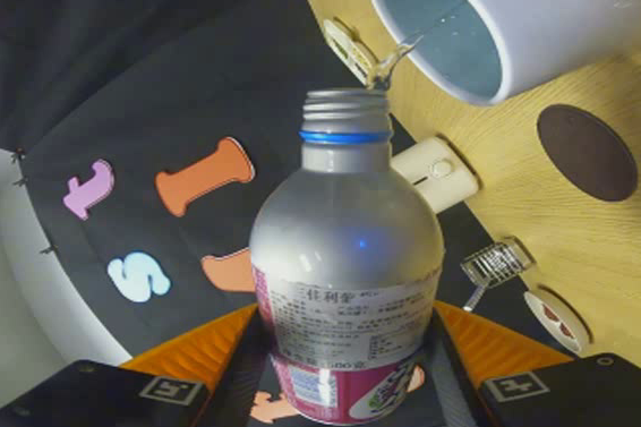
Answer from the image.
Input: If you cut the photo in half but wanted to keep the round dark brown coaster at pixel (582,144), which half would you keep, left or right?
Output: right
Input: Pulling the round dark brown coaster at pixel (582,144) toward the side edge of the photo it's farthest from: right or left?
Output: left
